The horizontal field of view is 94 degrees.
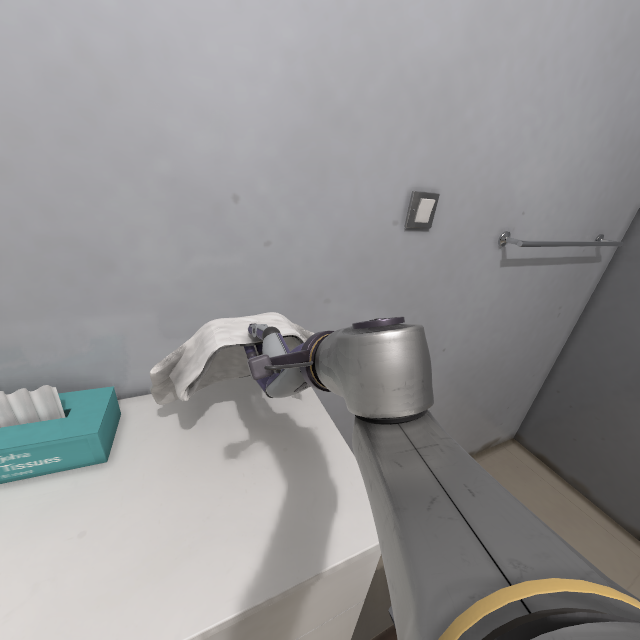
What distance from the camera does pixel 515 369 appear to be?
1.38 metres

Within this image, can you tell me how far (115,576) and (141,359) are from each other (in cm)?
36.9

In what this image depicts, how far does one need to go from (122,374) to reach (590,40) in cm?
136.7

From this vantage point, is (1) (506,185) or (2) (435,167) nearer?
(2) (435,167)

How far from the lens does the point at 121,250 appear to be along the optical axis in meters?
0.53

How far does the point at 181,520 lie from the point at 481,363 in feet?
3.87

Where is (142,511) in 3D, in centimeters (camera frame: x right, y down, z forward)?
(-26.8, 29.0, 44.7)

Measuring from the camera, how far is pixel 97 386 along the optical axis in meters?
0.61

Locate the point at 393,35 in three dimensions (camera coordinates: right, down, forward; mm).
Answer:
(137, -531, 552)

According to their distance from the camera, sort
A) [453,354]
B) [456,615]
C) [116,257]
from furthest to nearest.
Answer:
[453,354] > [116,257] > [456,615]

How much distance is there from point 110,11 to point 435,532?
2.164ft

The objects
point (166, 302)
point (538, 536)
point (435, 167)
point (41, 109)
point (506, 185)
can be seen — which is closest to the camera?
point (538, 536)

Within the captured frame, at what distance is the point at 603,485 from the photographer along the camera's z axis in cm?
139.1

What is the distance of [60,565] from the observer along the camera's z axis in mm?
380

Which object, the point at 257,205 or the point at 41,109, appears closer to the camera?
the point at 41,109

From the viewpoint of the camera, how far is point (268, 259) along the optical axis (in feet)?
2.12

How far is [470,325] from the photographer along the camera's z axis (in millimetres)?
1069

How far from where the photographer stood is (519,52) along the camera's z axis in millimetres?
672

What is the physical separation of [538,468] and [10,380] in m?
2.15

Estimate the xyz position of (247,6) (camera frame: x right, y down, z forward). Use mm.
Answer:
(-111, -480, 452)

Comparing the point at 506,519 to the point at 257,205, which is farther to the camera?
the point at 257,205

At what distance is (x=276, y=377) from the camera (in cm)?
36.0

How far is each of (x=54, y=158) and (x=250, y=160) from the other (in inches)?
11.49
